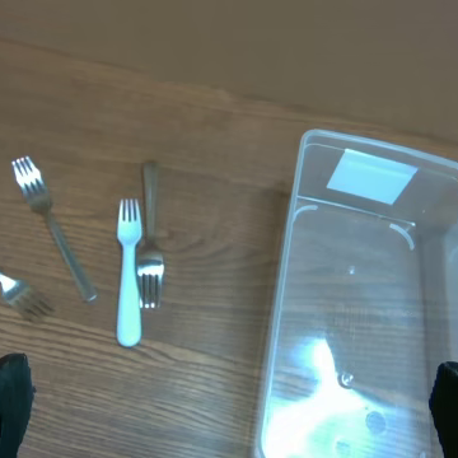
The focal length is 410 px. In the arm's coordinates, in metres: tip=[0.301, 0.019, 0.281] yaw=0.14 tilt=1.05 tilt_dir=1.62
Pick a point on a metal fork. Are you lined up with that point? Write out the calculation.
Metal fork: pixel (27, 173)
Where the gripper would land if it went straight down: below the image
Gap right in the image ≈ -0.188 m
Gap up in the image ≈ 0.276 m
Image right, in the arm's axes = (cos(yaw), sin(yaw)) = (cos(0.14), sin(0.14)) = (0.990, 0.140)
Image up, in the arm's axes = (-sin(yaw), cos(yaw)) = (-0.140, 0.990)
Move = gap right · image right + gap up · image up = -0.188 · (0.990, 0.140) + 0.276 · (-0.140, 0.990) = (-0.225, 0.247) m
New position = tip + move = (0.301, 0.019) + (-0.225, 0.247) = (0.076, 0.266) m
Length of the move = √((-0.225)² + 0.247²) = 0.334 m
Lined up (within 0.02 m)? 0.334 ≥ 0.02, so no
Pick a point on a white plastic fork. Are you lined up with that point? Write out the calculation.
White plastic fork: pixel (129, 224)
Where the gripper would land if it went straight down: below the image
Gap right in the image ≈ -0.071 m
Gap up in the image ≈ 0.224 m
Image right, in the arm's axes = (cos(yaw), sin(yaw)) = (cos(0.14), sin(0.14)) = (0.990, 0.140)
Image up, in the arm's axes = (-sin(yaw), cos(yaw)) = (-0.140, 0.990)
Move = gap right · image right + gap up · image up = -0.071 · (0.990, 0.140) + 0.224 · (-0.140, 0.990) = (-0.102, 0.212) m
New position = tip + move = (0.301, 0.019) + (-0.102, 0.212) = (0.199, 0.231) m
Length of the move = √((-0.102)² + 0.212²) = 0.235 m
Lined up (within 0.02 m)? 0.235 ≥ 0.02, so no
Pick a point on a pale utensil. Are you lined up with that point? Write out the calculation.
Pale utensil: pixel (149, 256)
Where the gripper would land if it went straight down: below the image
Gap right in the image ≈ -0.045 m
Gap up in the image ≈ 0.187 m
Image right, in the arm's axes = (cos(yaw), sin(yaw)) = (cos(0.14), sin(0.14)) = (0.990, 0.140)
Image up, in the arm's axes = (-sin(yaw), cos(yaw)) = (-0.140, 0.990)
Move = gap right · image right + gap up · image up = -0.045 · (0.990, 0.140) + 0.187 · (-0.140, 0.990) = (-0.071, 0.179) m
New position = tip + move = (0.301, 0.019) + (-0.071, 0.179) = (0.230, 0.198) m
Length of the move = √((-0.071)² + 0.179²) = 0.193 m
Lined up (within 0.02 m)? 0.193 ≥ 0.02, so no
